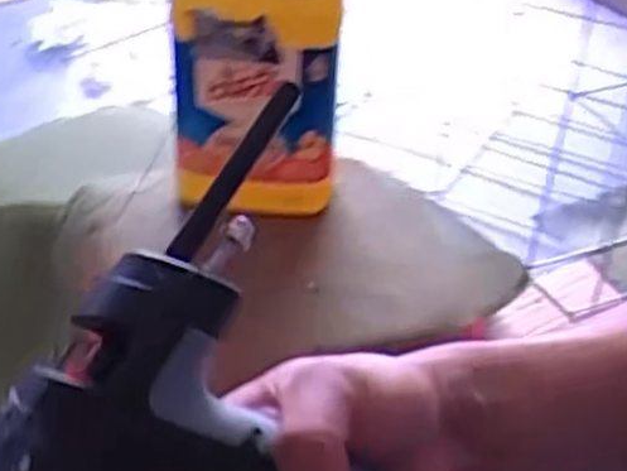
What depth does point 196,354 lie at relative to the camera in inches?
14.19

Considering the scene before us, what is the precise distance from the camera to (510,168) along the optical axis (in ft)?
5.85

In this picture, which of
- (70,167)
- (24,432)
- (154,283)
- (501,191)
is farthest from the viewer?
(501,191)

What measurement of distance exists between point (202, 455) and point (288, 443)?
0.03m

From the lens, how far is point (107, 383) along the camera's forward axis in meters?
0.34

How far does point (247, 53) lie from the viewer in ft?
2.50

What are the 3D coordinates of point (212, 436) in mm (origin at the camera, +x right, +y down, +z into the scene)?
(-38, 75, 356)

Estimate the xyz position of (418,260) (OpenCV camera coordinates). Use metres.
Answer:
(0.105, 0.025, 0.991)

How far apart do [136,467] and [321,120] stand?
0.49 m

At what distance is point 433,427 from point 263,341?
0.55m

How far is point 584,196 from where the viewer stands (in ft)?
5.00

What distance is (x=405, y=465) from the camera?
1.296 ft

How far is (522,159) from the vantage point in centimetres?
179.6

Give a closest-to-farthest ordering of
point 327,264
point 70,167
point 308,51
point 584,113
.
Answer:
point 308,51 < point 327,264 < point 584,113 < point 70,167

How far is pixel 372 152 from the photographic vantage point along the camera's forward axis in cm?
178.8

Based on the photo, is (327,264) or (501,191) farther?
(501,191)

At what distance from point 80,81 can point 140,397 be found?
1812 mm

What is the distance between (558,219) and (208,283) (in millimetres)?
1220

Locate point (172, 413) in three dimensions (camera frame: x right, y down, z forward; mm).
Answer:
(-52, 65, 350)

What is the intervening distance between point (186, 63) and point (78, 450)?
0.50 metres

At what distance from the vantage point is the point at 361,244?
3.156 feet

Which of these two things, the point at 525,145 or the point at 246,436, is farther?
the point at 525,145

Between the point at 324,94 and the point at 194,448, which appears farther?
the point at 324,94
